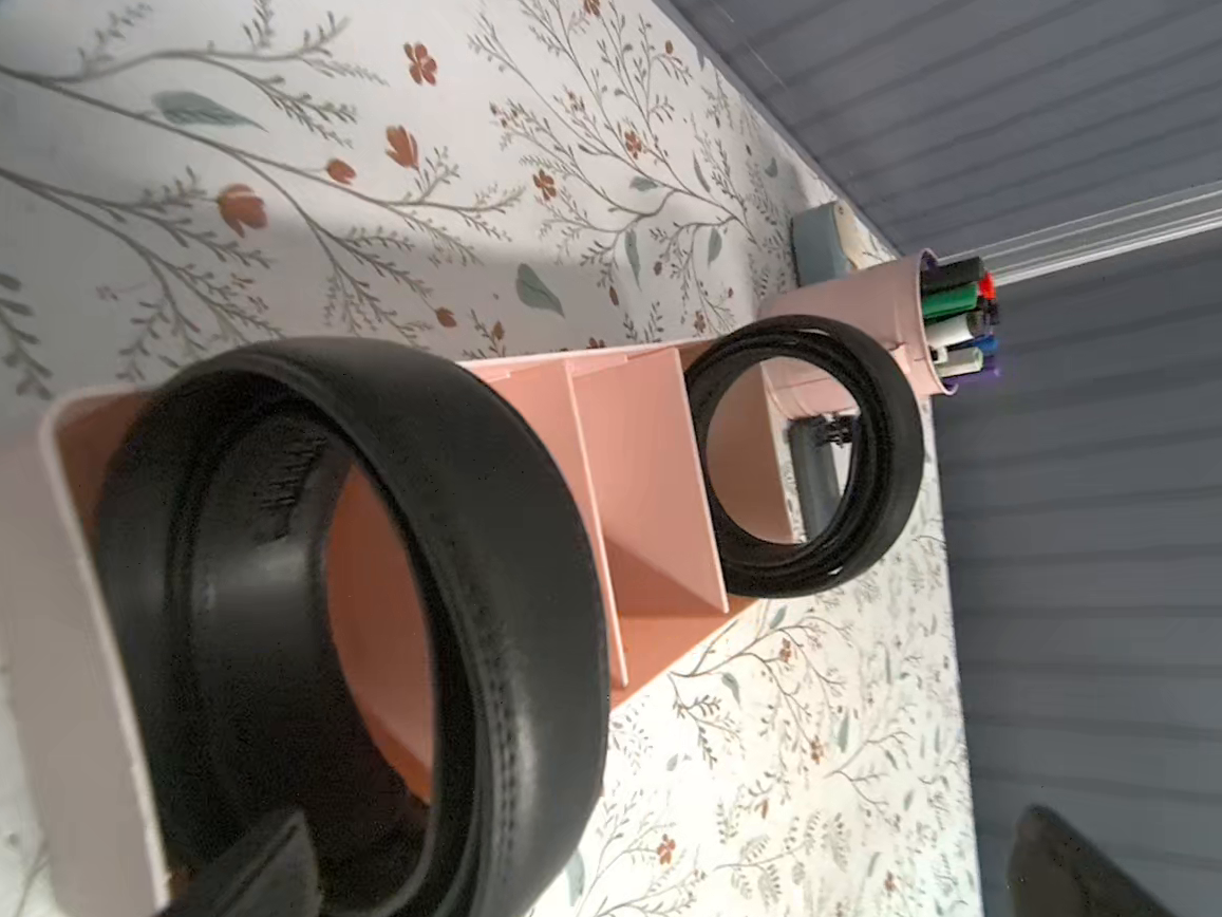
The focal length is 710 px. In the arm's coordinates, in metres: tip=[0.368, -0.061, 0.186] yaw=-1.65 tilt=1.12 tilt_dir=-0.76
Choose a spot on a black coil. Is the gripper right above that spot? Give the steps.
Black coil: at (500, 633)
Where the gripper would land: (506, 820)
Error right in the picture ≈ -0.007 m
Error up in the picture ≈ 0.027 m
Picture right, in the arm's axes = (cos(yaw), sin(yaw)) = (cos(-1.65), sin(-1.65)) = (-0.079, -0.997)
Picture up, in the arm's axes = (-sin(yaw), cos(yaw)) = (0.997, -0.079)
Move = error right × picture right + error up × picture up = -0.007 × (-0.079, -0.997) + 0.027 × (0.997, -0.079) = (0.027, 0.005) m
Target = tip + move = (0.368, -0.061) + (0.027, 0.005) = (0.395, -0.056) m
Length of the move = √(0.027² + 0.005²) = 0.027 m
Lined up (within 0.02 m)? 0.027 ≥ 0.02, so no
